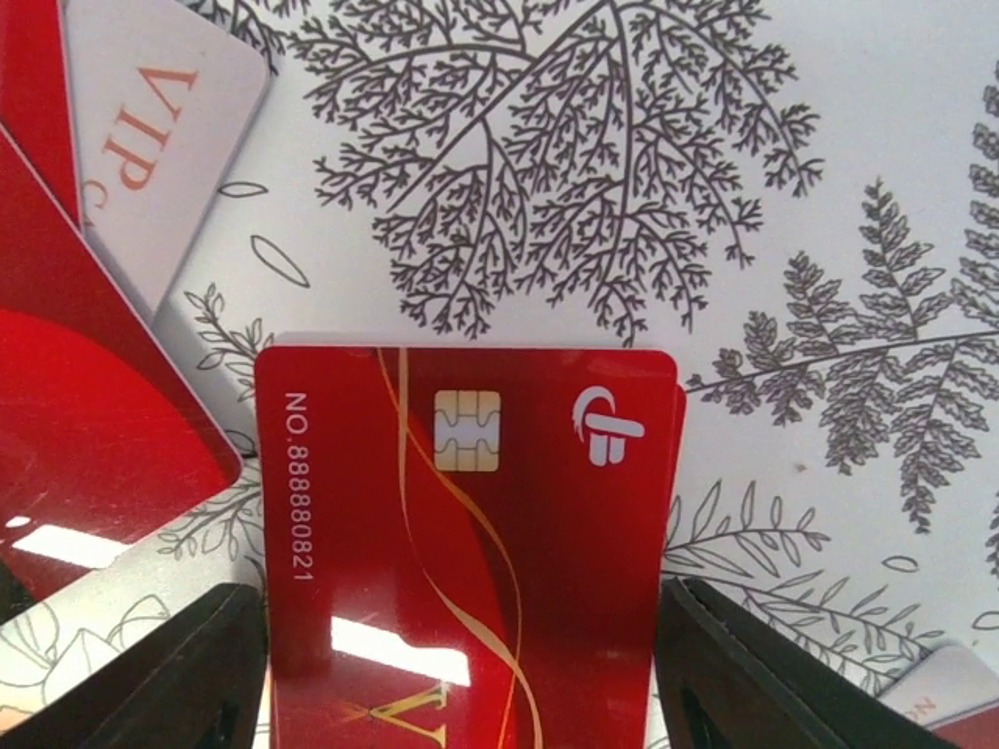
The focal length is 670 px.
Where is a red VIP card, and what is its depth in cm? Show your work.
Pixel: (470, 464)
Edge pixels: (267, 546), (662, 546)
Span in the image = 662 - 267 = 395 px
Real span: about 5.5 cm
Distance = focal length * real span / span in the image = 670 * 5.5 / 395 = 9.3 cm
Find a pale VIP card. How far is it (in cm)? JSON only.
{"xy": [166, 77], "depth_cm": 7.9}
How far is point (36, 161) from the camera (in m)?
0.080
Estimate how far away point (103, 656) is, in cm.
9.9
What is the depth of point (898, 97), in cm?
7.9
